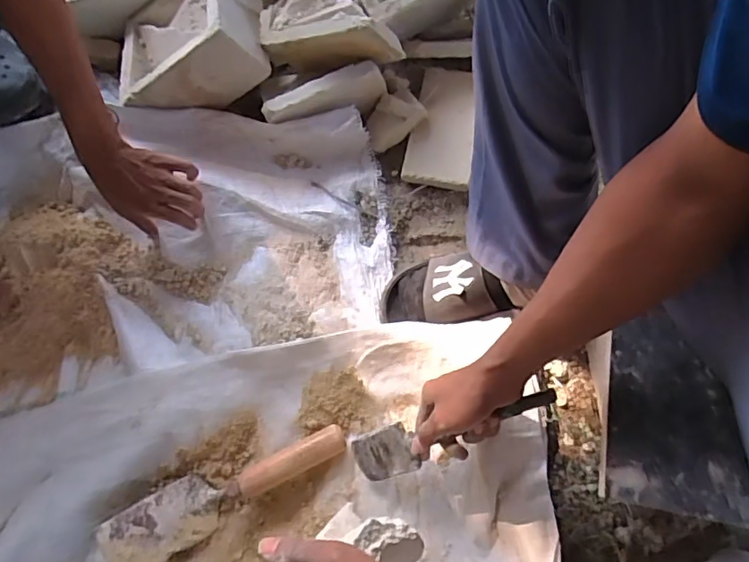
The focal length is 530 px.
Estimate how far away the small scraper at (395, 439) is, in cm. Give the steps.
Opposite edges: (355, 462), (556, 396)
Actual span ≈ 22.5 cm
Apparent span = √((556 - 355)² + (462 - 396)²) = 212 px
Depth = focal length × actual span / apparent span = 530 × 22.5 / 212 = 56.2 cm
